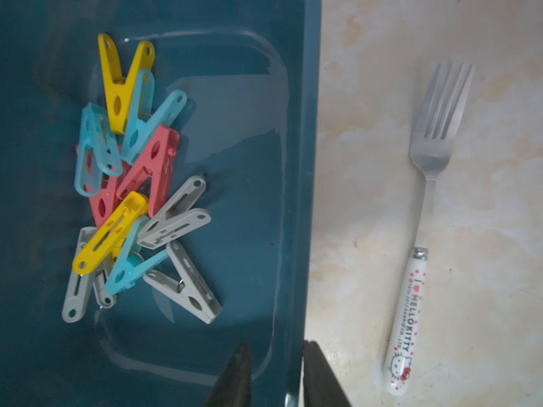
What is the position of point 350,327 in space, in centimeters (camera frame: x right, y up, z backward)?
(5.3, -7.8, -14.9)

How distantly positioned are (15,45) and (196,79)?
92mm

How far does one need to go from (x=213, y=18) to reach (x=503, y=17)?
170 mm

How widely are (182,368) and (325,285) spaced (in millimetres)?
115

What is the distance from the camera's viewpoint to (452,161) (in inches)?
5.34

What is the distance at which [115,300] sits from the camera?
167 millimetres

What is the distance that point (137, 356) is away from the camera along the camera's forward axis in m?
0.166

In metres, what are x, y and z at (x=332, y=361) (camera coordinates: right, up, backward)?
(0.042, -0.101, -0.151)

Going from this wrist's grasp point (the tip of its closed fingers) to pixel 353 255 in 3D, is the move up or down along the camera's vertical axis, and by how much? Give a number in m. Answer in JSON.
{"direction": "up", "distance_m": 0.022}

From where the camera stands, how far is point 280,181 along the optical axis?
0.480 feet

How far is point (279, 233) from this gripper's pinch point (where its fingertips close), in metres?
0.065

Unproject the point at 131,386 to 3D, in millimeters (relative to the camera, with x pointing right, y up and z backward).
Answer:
(-96, -117, -156)

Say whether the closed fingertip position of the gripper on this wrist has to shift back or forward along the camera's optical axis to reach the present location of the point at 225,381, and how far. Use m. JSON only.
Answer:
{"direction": "back", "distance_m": 0.025}

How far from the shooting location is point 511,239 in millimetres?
131

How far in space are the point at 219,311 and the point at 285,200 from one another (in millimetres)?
83

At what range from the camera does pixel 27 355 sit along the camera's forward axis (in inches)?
5.56

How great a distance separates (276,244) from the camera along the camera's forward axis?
0.148m

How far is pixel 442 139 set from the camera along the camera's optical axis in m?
0.135

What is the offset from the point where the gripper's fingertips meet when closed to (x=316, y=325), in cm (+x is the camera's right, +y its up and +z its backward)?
(2.7, -2.4, -5.9)

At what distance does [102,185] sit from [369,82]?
7.44 inches

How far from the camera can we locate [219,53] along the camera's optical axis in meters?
0.151
